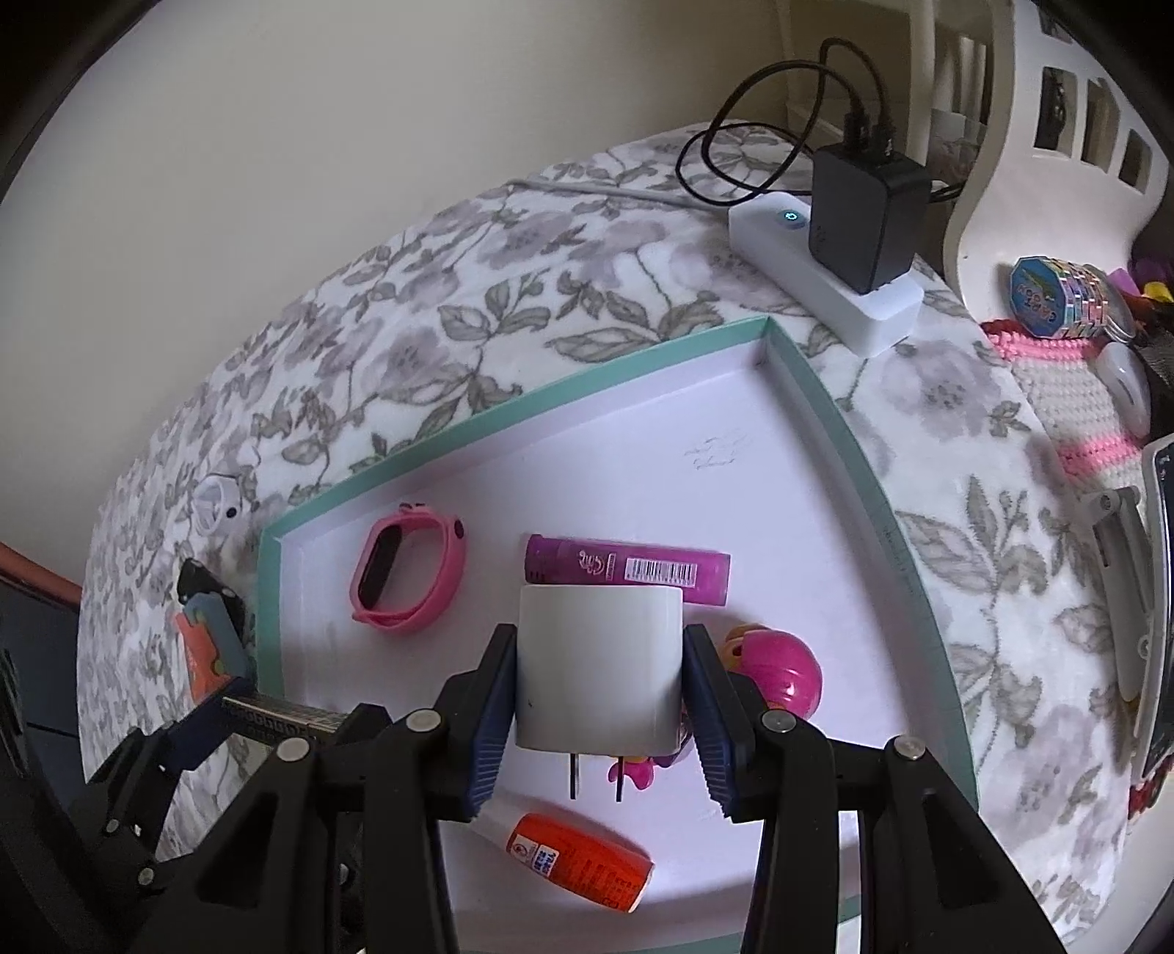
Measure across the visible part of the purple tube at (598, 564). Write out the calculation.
True span ≈ 8.3 cm
Opposite edges: (524, 555), (728, 581)
Apparent span = sqrt((728 - 524)^2 + (581 - 555)^2) = 206 px
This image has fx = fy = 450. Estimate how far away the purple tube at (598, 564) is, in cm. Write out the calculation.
Distance from the camera = focal length * true span / apparent span = 450 * 8.3 / 206 = 18.1 cm
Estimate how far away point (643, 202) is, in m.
0.27
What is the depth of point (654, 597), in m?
0.10
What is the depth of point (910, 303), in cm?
16.2
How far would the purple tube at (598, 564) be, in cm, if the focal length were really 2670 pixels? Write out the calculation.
Distance from the camera = focal length * true span / apparent span = 2670 * 8.3 / 206 = 107.6 cm
